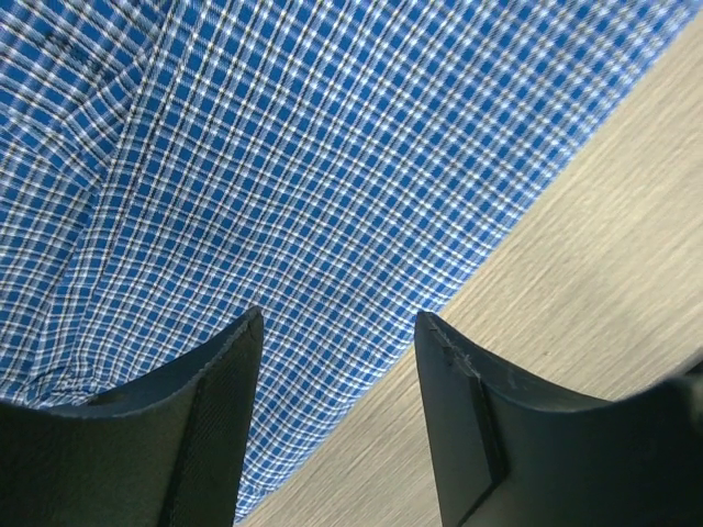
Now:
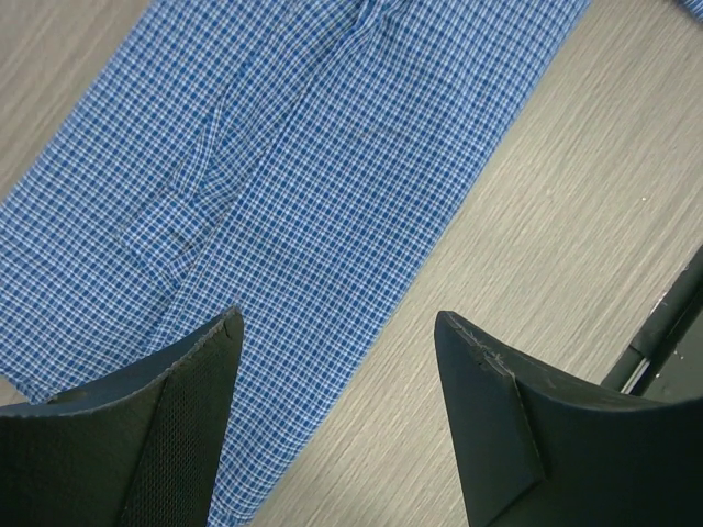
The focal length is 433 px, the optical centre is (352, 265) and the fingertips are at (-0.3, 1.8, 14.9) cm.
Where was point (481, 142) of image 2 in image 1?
out of view
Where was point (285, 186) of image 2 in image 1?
out of view
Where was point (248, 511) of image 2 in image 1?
[276, 481]
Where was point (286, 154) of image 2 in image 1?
out of view
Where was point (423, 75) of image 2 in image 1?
out of view
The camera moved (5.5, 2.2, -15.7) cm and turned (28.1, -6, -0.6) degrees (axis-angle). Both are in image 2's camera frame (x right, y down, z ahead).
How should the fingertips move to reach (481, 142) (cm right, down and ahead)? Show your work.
Match in image 1: out of view, so can't triangulate
Depth by eye ≈ 29.8 cm
Right of the camera ≈ 9.0 cm
Down from the camera ≈ -8.6 cm
From the fingertips = (right, down, depth) − fingertips = (9.0, -8.6, 29.8) − (-0.3, 1.8, 14.9) = (9.3, -10.4, 14.9) cm
Would the fingertips close on that exact spot? no
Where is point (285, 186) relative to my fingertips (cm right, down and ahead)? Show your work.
Match in image 1: out of view, so can't triangulate
Depth by eye ≈ 29.8 cm
Right of the camera = (x − centre x) × depth / focal length = (285 − 352) × 29.8 / 433 = -4.6 cm
Down from the camera = (y − centre y) × depth / focal length = (186 − 265) × 29.8 / 433 = -5.4 cm
From the fingertips = (right, down, depth) − fingertips = (-4.6, -5.4, 29.8) − (-0.3, 1.8, 14.9) = (-4.3, -7.2, 14.9) cm
Would the fingertips close on that exact spot? no
